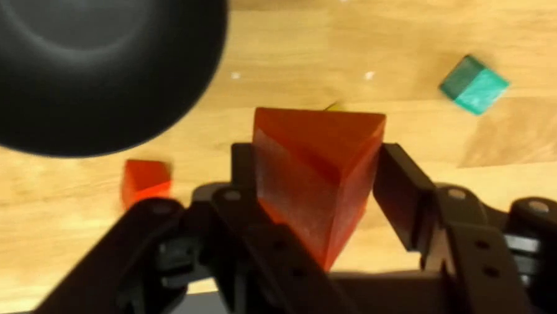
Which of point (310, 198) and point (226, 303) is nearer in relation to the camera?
point (226, 303)

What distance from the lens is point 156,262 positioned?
10.4 cm

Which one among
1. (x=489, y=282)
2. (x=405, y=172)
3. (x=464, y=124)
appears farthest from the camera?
(x=464, y=124)

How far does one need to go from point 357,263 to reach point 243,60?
0.940 ft

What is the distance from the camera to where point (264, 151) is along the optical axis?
15.9 cm

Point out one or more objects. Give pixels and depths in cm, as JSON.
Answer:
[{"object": "bowl", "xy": [199, 51], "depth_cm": 26.3}, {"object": "red block", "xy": [313, 188], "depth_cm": 14.4}]

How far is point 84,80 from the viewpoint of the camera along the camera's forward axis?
292mm

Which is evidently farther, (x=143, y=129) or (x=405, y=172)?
(x=143, y=129)

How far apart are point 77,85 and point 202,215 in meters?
0.212

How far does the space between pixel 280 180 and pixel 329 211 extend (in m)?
0.022

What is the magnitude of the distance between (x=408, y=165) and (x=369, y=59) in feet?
0.716

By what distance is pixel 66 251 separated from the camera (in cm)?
40.3

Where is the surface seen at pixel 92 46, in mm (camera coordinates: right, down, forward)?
(-123, -73, 289)

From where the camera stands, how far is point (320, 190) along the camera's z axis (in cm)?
14.2

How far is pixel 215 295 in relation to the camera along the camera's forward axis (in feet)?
1.639

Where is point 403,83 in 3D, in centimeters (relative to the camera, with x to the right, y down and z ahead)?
(10.0, -6.0, 37.4)

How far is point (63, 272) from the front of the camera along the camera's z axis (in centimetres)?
41.9

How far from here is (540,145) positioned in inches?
18.04
